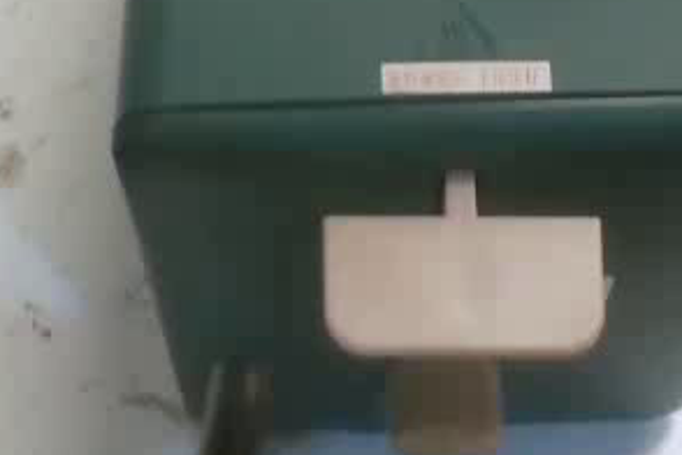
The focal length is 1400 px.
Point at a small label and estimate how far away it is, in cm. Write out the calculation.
Location: (407, 80)
Edges: (383, 79), (550, 77)
Size in pixels = √((550 - 383)² + (79 - 77)²) = 167 px
Real size ≈ 3.0 cm
Depth = focal length · real size / size in pixels = 1400 · 3.0 / 167 = 25.1 cm
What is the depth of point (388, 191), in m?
0.267
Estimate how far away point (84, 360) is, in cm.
40.0
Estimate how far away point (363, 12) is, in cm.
26.5
